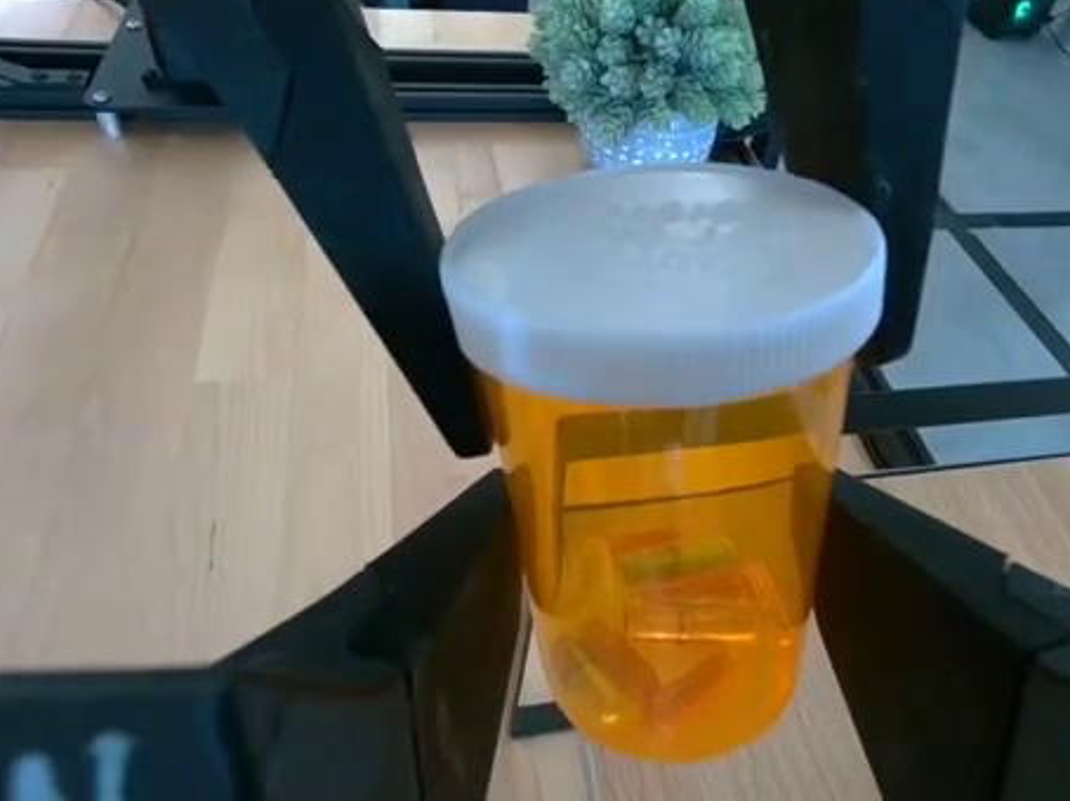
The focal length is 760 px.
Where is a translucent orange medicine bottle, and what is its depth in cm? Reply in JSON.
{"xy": [665, 290], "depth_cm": 7.7}
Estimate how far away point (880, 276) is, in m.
0.08
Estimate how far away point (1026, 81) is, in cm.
283.2
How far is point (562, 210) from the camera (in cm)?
9.5
